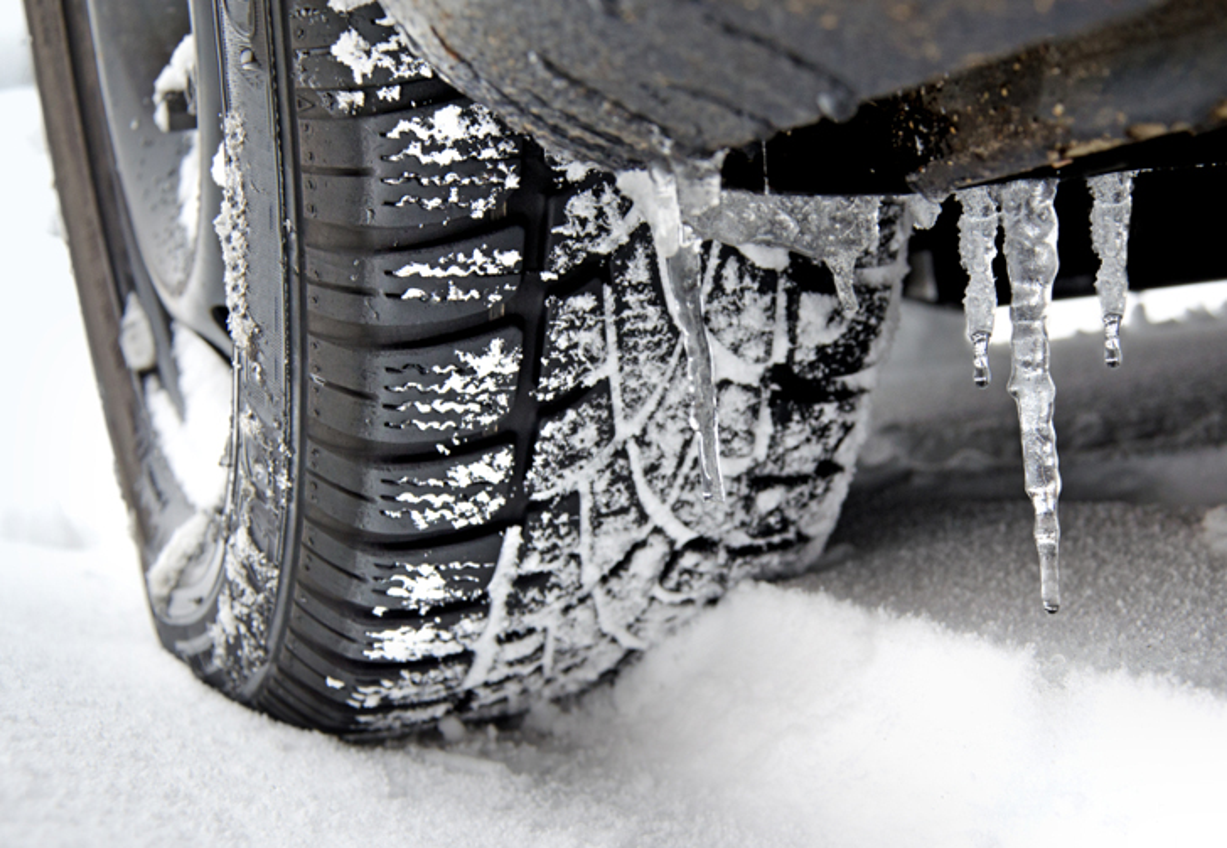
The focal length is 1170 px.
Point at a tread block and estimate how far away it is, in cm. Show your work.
Location: (417, 282)
Opposite edges: (307, 297), (521, 270)
Apparent span = sqrt((521 - 307)^2 + (297 - 270)^2) = 216 px
Actual span: about 5.5 cm
Distance from the camera = focal length * actual span / apparent span = 1170 * 5.5 / 216 = 29.8 cm
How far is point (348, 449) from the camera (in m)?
0.315
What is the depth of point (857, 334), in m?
0.360
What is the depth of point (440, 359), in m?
0.303
